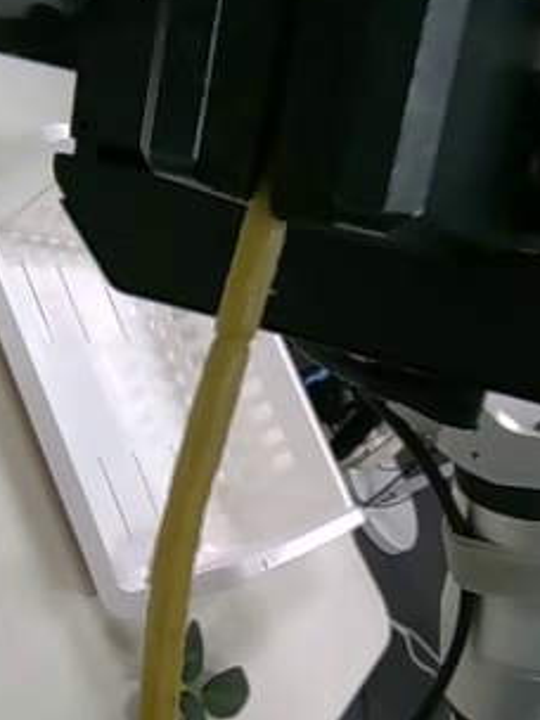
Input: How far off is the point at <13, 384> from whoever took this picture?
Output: 71.1 cm.
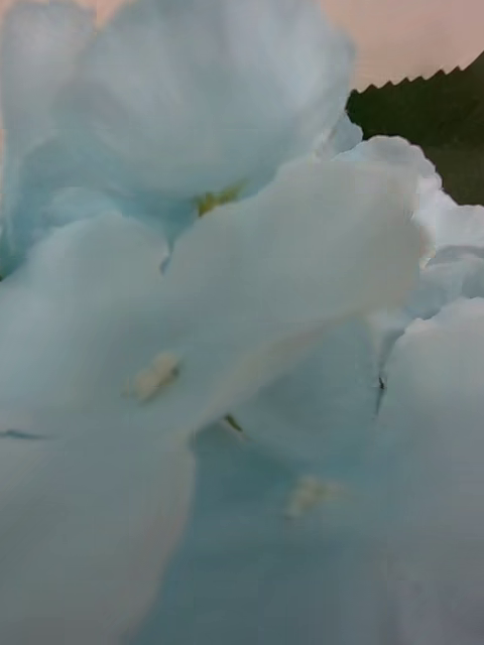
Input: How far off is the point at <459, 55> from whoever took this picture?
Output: 10.5 cm.
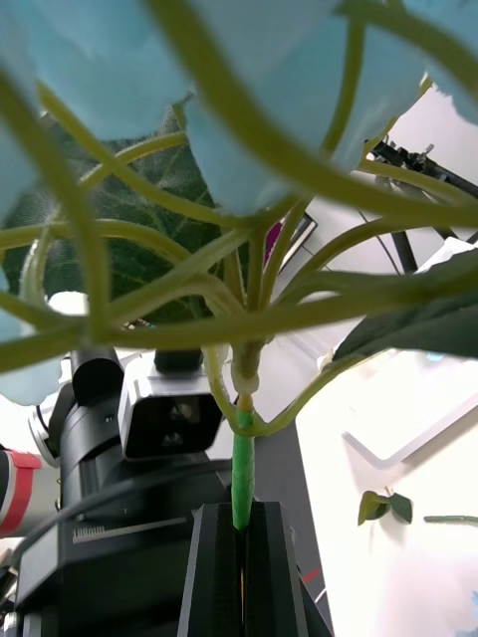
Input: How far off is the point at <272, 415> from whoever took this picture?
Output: 279.4 cm.
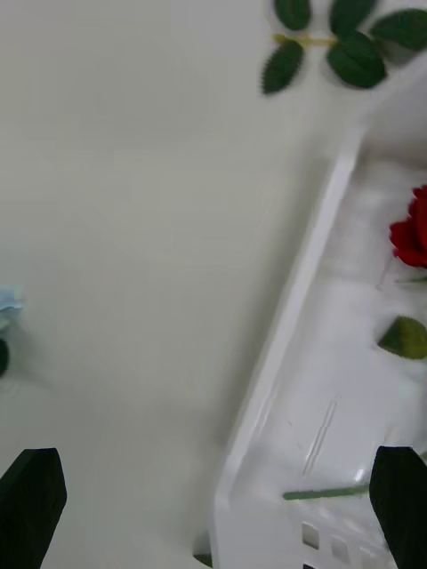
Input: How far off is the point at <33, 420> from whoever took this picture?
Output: 38.1 cm.
